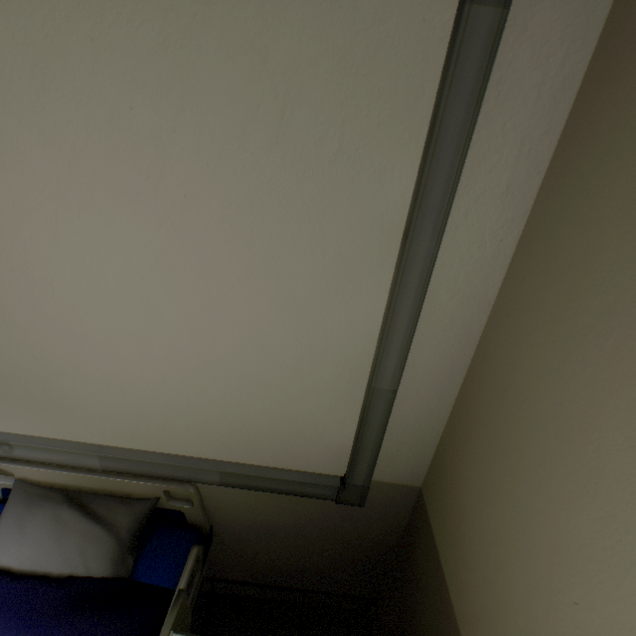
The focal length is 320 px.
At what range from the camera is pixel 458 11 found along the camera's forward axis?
0.70m

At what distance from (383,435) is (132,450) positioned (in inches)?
40.9

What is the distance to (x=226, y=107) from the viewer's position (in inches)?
31.9

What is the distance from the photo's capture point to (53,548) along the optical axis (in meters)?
1.19

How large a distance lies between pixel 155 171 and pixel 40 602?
4.80 feet

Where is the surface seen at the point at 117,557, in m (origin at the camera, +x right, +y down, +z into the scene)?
(-0.77, 0.92, 1.22)

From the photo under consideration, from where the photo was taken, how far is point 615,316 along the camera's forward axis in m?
0.59

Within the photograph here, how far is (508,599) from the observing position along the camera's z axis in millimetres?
760

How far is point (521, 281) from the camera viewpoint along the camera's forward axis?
88 centimetres

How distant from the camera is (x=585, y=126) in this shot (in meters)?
0.72

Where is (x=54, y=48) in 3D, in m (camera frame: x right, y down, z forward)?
(-0.64, -0.66, 0.77)

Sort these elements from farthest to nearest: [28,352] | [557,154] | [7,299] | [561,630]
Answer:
[28,352] > [7,299] > [557,154] > [561,630]

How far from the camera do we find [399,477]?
1344 mm

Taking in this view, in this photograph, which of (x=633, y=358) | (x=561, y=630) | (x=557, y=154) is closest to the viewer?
(x=633, y=358)

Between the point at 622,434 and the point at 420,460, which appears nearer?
the point at 622,434

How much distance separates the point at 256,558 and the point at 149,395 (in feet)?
3.58

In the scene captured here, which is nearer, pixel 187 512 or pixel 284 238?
pixel 284 238

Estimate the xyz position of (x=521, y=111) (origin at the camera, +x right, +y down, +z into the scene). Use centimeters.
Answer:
(50, -51, 78)

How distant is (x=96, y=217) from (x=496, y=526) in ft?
4.64

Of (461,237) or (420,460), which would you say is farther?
(420,460)

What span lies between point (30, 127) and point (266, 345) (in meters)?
0.88

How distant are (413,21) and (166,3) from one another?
0.57 m

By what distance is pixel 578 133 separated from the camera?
740 mm
